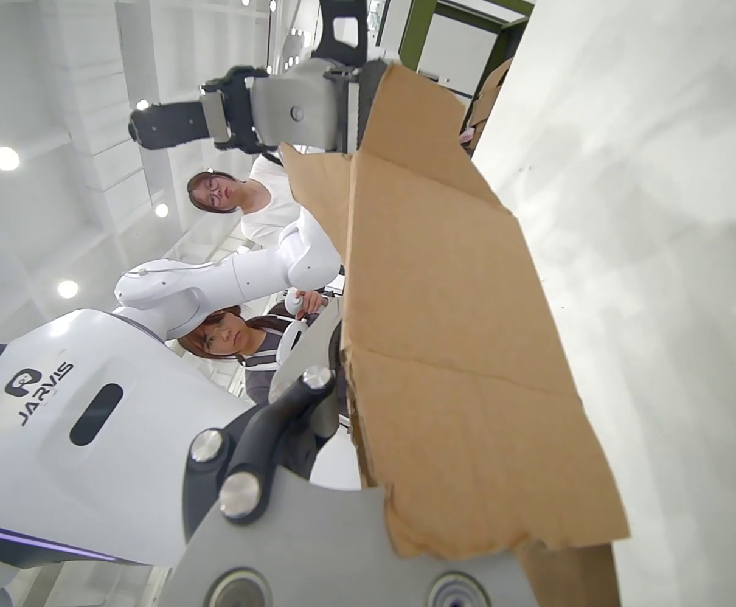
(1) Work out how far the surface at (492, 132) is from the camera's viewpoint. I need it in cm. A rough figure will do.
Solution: 48 cm or so.
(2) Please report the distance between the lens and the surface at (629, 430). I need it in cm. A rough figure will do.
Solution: Approximately 19 cm.
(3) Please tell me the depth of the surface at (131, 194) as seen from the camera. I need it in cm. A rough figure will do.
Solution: Maybe 424 cm.
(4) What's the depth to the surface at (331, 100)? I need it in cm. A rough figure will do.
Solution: Roughly 16 cm from the viewpoint.
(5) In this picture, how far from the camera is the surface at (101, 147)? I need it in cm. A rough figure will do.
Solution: I'd estimate 355 cm.
